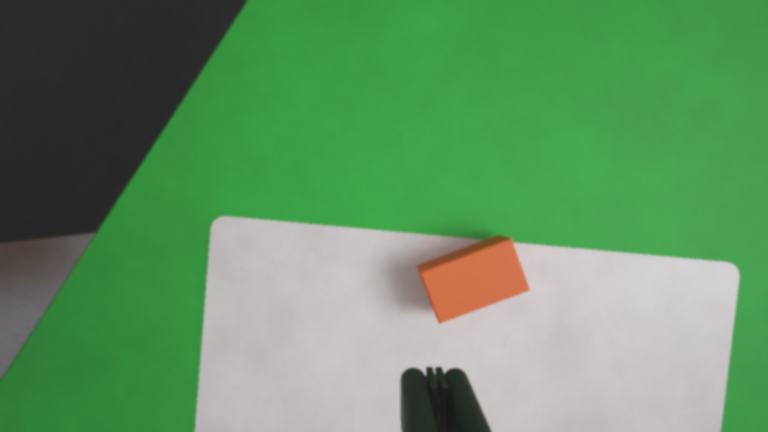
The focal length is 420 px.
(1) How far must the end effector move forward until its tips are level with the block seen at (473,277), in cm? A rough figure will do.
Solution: Still 12 cm.
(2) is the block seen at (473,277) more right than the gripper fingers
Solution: Yes
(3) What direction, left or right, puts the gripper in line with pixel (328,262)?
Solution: For pixel (328,262), it's left.
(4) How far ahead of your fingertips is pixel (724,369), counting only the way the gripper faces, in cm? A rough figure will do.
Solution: I'd say 15 cm.
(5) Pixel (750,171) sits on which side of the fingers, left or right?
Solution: Confirmed: right.
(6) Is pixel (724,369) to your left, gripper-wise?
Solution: No
